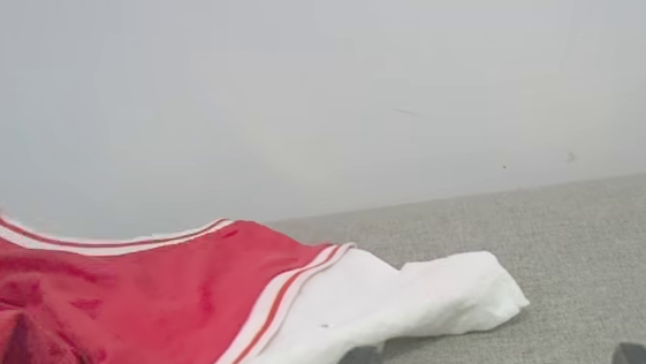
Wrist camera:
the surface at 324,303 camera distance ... 25 cm.
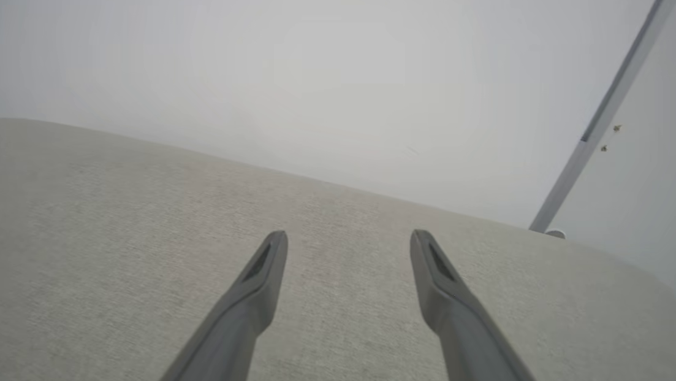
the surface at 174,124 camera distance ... 58 cm.
